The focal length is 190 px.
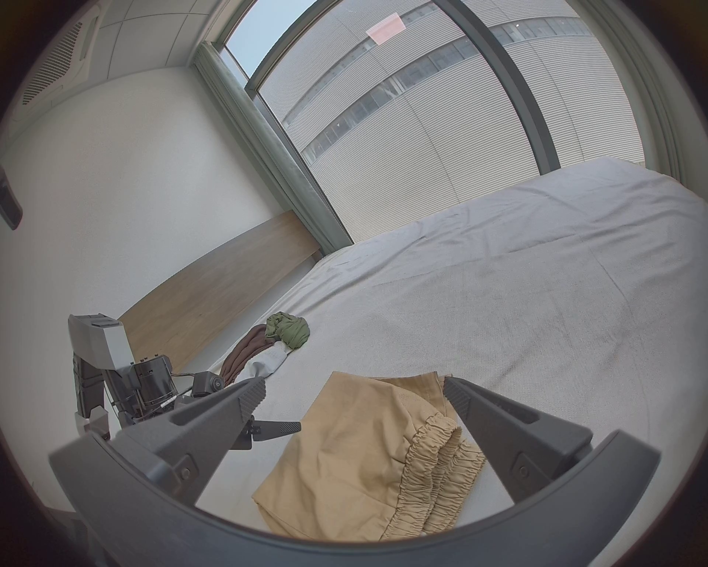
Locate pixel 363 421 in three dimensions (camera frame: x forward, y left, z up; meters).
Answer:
(0.210, -0.013, -0.173)

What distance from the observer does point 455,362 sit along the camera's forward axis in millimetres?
237

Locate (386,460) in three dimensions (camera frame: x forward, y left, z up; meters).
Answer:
(0.155, -0.035, -0.183)

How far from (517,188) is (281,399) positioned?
44.14 inches

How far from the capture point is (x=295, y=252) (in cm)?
136.0

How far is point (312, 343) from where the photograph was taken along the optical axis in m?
0.51

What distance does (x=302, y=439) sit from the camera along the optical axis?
0.22 metres

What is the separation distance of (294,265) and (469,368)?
1.27 m

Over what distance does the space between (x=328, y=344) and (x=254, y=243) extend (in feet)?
3.25

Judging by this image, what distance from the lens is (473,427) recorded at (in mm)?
59

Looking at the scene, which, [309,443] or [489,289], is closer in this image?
[309,443]

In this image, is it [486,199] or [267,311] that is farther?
[267,311]

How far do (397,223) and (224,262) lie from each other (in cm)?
112.4

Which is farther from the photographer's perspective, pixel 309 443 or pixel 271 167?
pixel 271 167

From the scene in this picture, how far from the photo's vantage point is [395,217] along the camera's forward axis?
4.050ft

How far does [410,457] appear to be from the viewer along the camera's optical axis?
0.429ft

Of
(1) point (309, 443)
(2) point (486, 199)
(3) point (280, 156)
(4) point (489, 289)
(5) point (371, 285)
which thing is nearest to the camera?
(1) point (309, 443)

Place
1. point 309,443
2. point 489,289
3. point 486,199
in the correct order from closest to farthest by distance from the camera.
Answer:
point 309,443
point 489,289
point 486,199

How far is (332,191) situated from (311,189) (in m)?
0.17

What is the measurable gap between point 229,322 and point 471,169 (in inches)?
62.16

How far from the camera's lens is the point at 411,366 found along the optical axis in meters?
0.28

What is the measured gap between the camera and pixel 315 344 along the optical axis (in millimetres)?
494

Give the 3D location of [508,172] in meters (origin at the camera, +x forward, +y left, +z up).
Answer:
(0.764, -0.842, 0.605)
